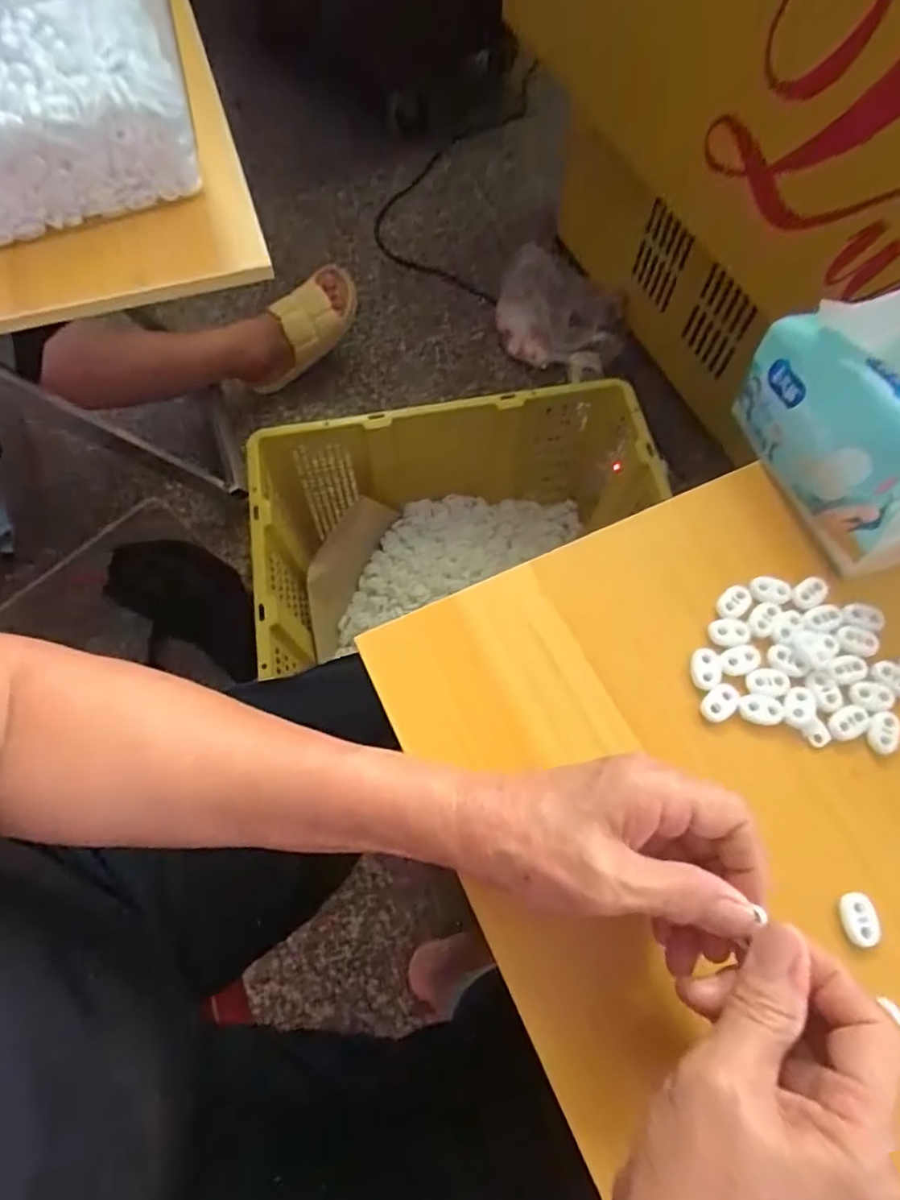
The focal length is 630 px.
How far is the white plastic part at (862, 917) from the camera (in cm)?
29.8
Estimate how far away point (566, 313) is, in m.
1.060
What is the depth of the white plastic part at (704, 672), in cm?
34.4
